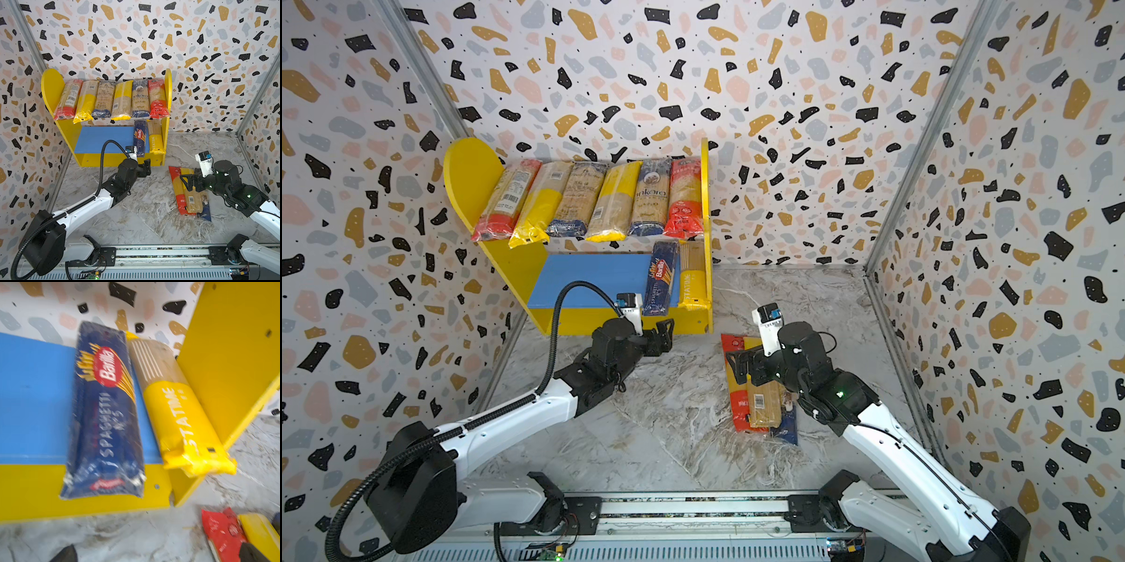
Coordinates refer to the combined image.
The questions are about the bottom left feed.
1. Is the yellow bag at (182,418) right of the gripper or left of it? Answer in JSON.
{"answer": "right"}
2. Is the dark blue Barilla box at (104,412) leftwards compared to the claw? Answer in JSON.
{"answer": true}
3. Along the tool's pointing axis, how far past the tip is the dark blue Barilla box at (104,412)? In m, please. Round it. Answer in JSON.
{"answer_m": 0.10}
4. how far do the fingers have to go forward to get to the yellow bag at (182,418)
In m, please. Round it. Answer in JSON.
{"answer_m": 0.14}
5. In camera terms, does the TCP go up or down to point at the yellow bag at (182,418)? Answer in JSON.
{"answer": "up"}
